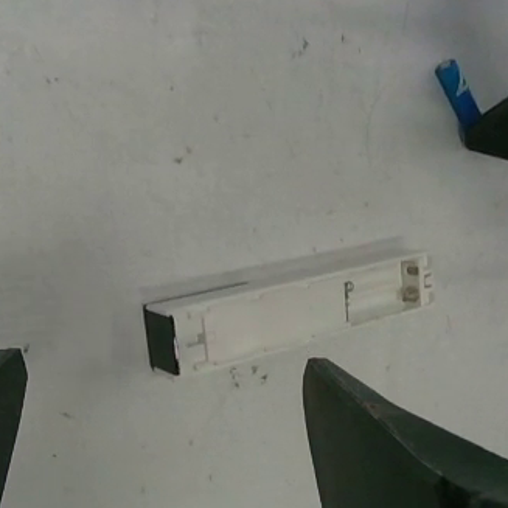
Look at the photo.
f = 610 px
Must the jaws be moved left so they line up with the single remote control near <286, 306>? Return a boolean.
False

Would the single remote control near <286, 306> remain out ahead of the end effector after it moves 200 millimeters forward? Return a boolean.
False

